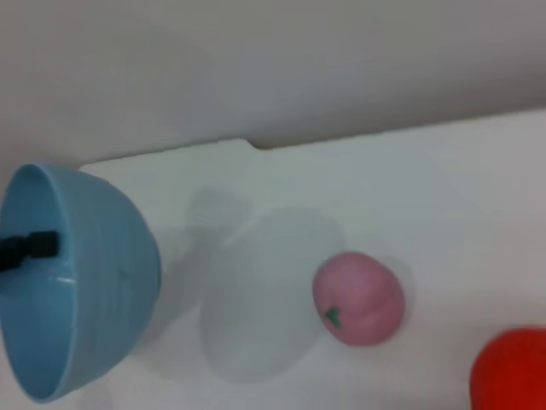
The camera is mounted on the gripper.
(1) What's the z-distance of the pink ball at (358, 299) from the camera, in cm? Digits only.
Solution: 32.3
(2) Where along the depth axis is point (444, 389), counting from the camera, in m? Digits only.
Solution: 0.306
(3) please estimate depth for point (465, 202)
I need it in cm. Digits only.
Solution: 36.6
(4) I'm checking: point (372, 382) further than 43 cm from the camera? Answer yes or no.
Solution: no
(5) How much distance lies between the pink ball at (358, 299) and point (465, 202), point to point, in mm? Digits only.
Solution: 110
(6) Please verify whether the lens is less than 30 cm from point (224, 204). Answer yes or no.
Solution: no
